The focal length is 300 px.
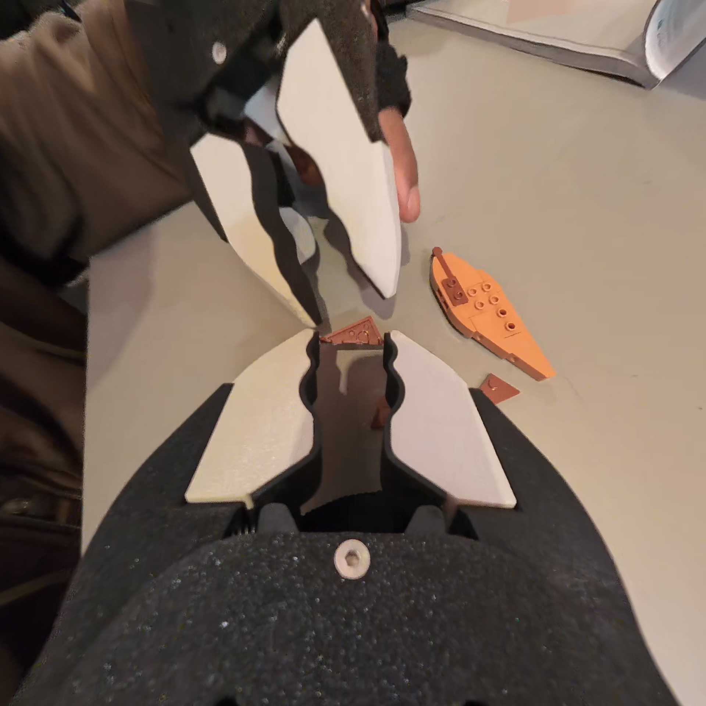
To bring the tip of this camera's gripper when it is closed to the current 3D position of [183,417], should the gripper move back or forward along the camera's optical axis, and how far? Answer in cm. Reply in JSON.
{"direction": "forward", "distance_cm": 4.7}

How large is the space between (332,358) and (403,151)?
0.107m

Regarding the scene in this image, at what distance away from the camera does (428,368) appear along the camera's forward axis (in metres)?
0.103

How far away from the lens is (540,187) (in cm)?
17.2

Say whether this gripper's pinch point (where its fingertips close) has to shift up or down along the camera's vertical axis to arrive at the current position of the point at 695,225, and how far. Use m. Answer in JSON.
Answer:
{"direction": "up", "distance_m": 0.054}

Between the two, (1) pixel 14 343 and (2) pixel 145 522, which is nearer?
(2) pixel 145 522

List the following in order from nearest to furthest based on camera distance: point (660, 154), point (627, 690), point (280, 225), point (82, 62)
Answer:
point (627, 690), point (280, 225), point (660, 154), point (82, 62)

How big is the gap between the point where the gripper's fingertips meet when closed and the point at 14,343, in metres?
0.232

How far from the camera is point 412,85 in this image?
8.68 inches

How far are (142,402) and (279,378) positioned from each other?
0.163 meters

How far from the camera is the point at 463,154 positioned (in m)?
0.192

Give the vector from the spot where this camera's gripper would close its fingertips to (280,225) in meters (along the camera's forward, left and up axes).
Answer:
(-0.006, 0.034, 0.051)

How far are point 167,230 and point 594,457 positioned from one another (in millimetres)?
321

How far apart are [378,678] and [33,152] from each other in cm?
33.6

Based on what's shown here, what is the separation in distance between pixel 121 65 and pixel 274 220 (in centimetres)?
16.3

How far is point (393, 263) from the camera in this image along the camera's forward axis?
0.120 m

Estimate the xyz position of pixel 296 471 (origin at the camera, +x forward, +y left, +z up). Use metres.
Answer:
(0.068, 0.013, -0.027)

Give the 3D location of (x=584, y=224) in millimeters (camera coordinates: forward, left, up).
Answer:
(160, -124, 69)

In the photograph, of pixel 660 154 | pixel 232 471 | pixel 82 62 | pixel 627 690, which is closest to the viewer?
pixel 627 690

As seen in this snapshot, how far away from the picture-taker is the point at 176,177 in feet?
0.745

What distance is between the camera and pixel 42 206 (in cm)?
22.5

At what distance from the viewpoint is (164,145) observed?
21.1 cm

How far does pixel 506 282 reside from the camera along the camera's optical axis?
6.36 inches

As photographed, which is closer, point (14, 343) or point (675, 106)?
point (675, 106)

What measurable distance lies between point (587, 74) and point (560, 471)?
0.782 ft

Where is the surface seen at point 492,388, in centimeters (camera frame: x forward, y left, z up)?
(14.5, -6.8, -1.7)
